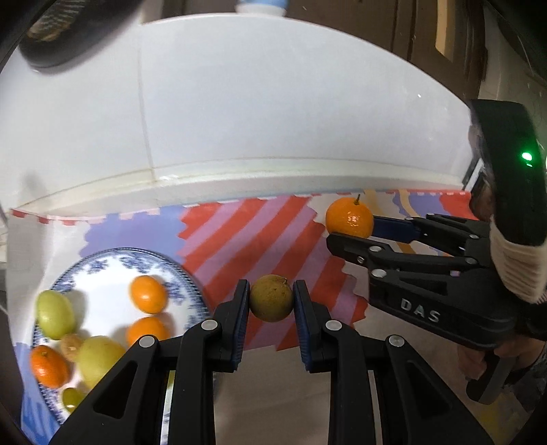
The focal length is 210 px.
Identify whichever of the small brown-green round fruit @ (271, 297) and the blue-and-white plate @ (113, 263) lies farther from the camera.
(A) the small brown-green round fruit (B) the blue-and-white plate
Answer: B
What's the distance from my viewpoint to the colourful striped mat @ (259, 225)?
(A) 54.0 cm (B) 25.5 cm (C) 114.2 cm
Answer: B
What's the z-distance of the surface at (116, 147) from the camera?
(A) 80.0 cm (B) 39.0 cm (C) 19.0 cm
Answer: C
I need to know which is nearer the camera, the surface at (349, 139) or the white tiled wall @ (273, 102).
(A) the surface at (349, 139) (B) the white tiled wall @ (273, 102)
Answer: B
